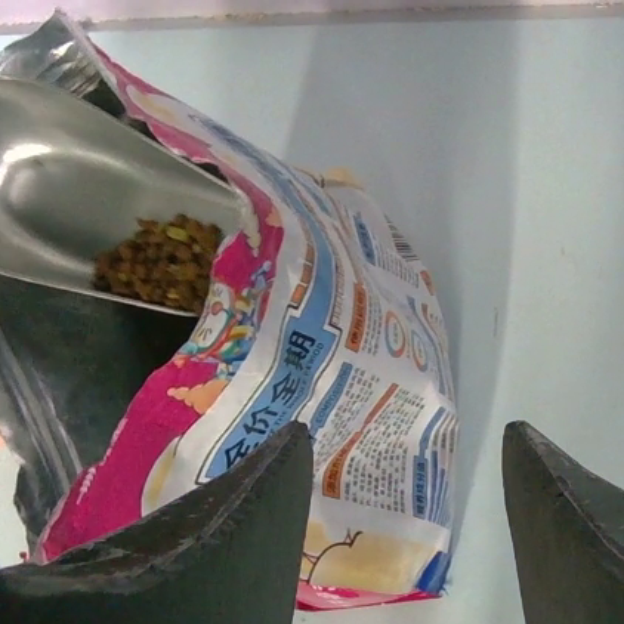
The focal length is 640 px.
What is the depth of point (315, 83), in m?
0.638
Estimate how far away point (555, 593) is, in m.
0.095
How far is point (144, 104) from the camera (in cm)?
23.9
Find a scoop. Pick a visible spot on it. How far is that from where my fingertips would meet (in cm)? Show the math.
Where the fingertips would meet: pixel (404, 432), depth ≈ 14.9 cm
Scoop: pixel (39, 178), depth ≈ 27.9 cm
Forward = object depth − fingertip depth = 27.9 − 14.9 = 13.0 cm
Right of the fingertips ≈ -16.2 cm
Down from the fingertips ≈ -9.6 cm
Straight-line distance = √(forward² + right² + down²) = √(13.0² + (-16.2)² + (-9.6)²) = 22.9 cm
